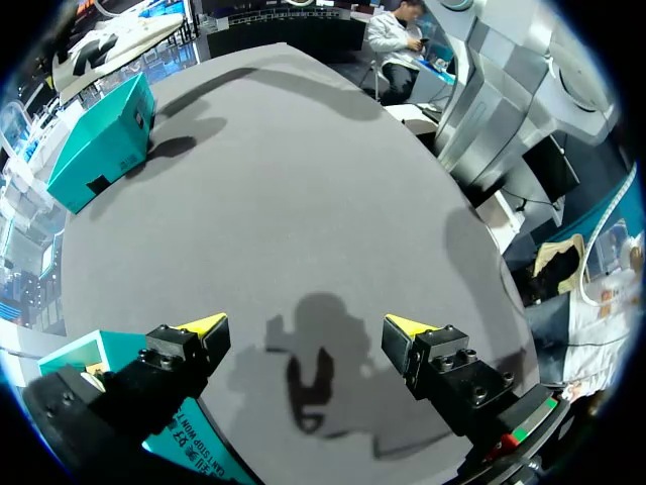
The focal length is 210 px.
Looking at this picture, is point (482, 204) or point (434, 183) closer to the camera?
point (434, 183)

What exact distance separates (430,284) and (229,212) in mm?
343

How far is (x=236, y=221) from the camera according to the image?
1.051 ft

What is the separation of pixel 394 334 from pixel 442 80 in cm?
126.6

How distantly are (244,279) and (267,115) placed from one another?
1.216ft

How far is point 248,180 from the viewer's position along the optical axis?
352 millimetres

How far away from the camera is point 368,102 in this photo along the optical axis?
0.48m

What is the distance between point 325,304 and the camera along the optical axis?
282mm

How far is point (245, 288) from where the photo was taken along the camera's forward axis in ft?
0.93

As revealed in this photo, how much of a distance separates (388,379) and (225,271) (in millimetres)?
282

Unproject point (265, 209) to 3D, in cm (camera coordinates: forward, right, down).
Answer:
(33.1, -7.8, -4.9)

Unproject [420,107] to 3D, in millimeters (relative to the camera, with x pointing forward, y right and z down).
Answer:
(854, 549, -693)

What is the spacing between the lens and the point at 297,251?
309 millimetres

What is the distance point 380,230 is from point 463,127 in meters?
0.55

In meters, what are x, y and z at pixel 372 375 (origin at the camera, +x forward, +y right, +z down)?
(0.246, 0.080, 0.186)

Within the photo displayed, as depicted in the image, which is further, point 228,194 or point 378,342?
point 228,194

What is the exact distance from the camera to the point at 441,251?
12.75 inches

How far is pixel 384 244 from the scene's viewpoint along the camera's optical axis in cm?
32.2

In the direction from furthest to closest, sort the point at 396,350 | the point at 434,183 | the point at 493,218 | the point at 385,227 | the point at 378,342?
the point at 493,218, the point at 434,183, the point at 385,227, the point at 378,342, the point at 396,350

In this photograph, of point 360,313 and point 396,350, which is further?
point 360,313

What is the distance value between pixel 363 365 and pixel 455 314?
0.18m

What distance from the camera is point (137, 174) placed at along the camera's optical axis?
349mm

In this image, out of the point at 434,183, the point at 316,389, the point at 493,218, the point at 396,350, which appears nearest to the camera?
the point at 396,350
